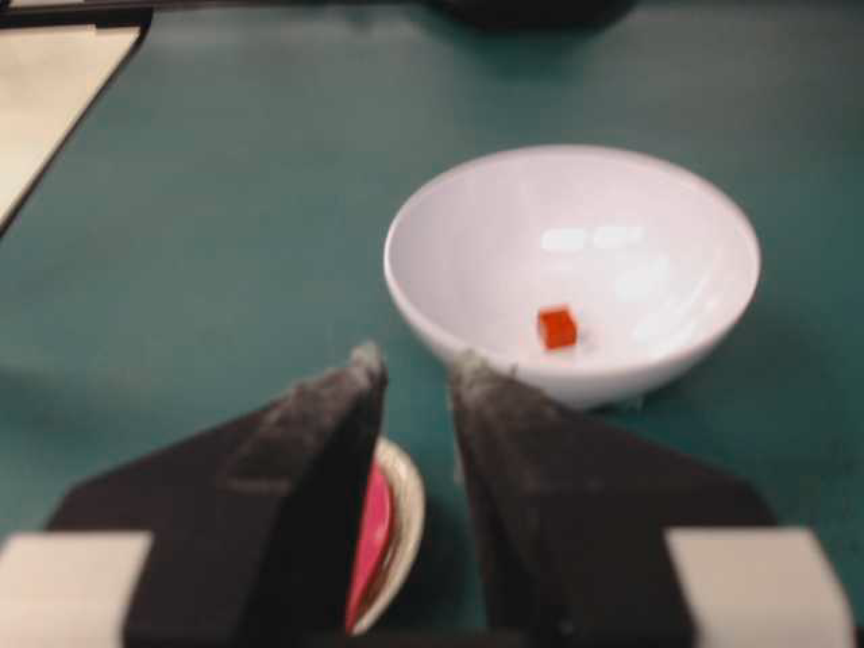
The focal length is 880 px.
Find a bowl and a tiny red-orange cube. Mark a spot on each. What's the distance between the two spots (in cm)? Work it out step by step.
Bowl: at (613, 235), depth ≈ 43.4 cm
Tiny red-orange cube: at (556, 324), depth ≈ 40.0 cm
Difference in the image plane ≈ 5.5 cm
Depth difference = 43.4 - 40.0 = 3.4 cm
Straight-line distance = √(difference in the image plane² + depth difference²) = √(5.5² + 3.4²) = 6.5 cm
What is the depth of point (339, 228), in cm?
50.6
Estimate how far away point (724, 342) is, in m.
0.415
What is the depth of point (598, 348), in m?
0.403
